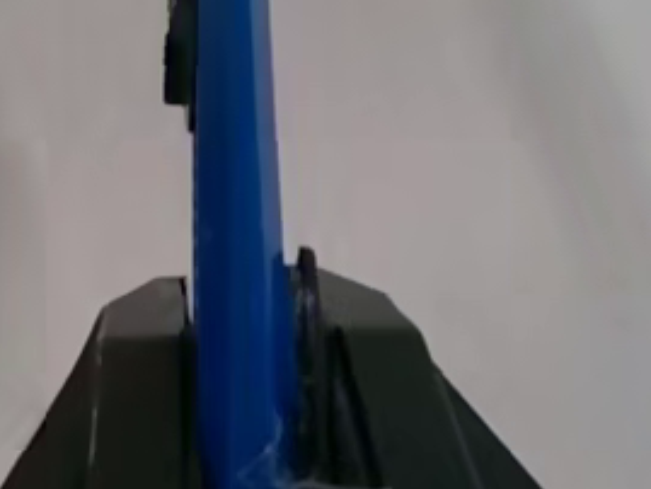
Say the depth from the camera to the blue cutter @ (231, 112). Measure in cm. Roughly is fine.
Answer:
7 cm.
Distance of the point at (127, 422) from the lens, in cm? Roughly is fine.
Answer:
7 cm.
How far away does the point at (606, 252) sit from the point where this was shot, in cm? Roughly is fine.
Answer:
18 cm.
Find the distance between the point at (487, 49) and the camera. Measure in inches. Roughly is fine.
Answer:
7 in.
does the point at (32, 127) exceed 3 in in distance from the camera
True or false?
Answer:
True.
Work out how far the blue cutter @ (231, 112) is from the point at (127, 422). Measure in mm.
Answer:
24 mm.
